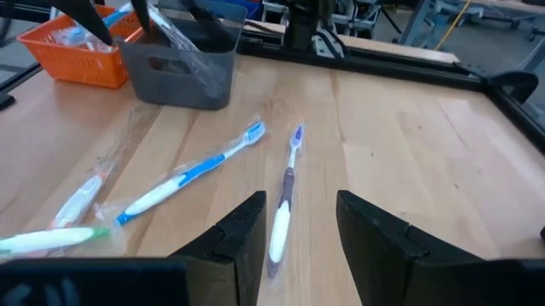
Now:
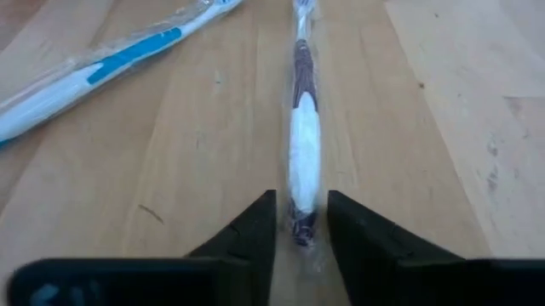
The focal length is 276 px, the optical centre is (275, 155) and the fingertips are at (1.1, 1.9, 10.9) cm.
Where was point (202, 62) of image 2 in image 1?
[235, 176]
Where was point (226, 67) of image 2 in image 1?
[247, 178]
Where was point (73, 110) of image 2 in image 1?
[170, 199]
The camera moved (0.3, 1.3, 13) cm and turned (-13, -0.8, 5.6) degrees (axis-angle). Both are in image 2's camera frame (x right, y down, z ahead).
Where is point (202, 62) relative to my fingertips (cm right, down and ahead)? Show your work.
Match in image 1: (235, 176)
Lens distortion: small
Corrected for the turn = (235, 176) rotated by (13, 0.8, -5.6) degrees = (238, 117)
Parallax in y = 117 - 62 = 55 px
Pixels from centre = 117 - 155 = -38 px
Depth = (focal length × move down - pixels from centre × move ahead) / parallax = (276 × 1.3 - (-38) × 13) / 55 = (358.8 - (-494)) / 55 = 852.8 / 55 = 15.5 cm
Right of the camera = (x - centre x) × depth / focal length = (202 - 275) × 15.5 / 276 = -4.1 cm
Down from the camera = (y - centre y) × depth / focal length = (62 - 155) × 15.5 / 276 = -5.2 cm
Offset = (right, down, depth) - fingertips = (-4.1, -5.2, 15.5) - (1.1, 1.9, 10.9) = (-5.2, -7.1, 4.6) cm
Between the fingers? no
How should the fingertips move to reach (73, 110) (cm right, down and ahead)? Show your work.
Match in image 1: (170, 199)
Lens distortion: small
Corrected for the turn = (170, 199) rotated by (13, 0.8, -5.6) degrees = (178, 146)
Parallax in x = 178 - 73 = 105 px
Pixels from centre = 178 - 275 = -97 px
Depth = (focal length × move right - pixels from centre × move ahead) / parallax = (276 × 0.3 - (-97) × 13) / 105 = (82.8 - (-1261)) / 105 = 1343.8 / 105 = 12.8 cm
Right of the camera = (x - centre x) × depth / focal length = (73 - 275) × 12.8 / 276 = -9.4 cm
Down from the camera = (y - centre y) × depth / focal length = (110 - 155) × 12.8 / 276 = -2.1 cm
Offset = (right, down, depth) - fingertips = (-9.4, -2.1, 12.8) - (1.1, 1.9, 10.9) = (-10.5, -4.0, 1.9) cm
Between the fingers? no
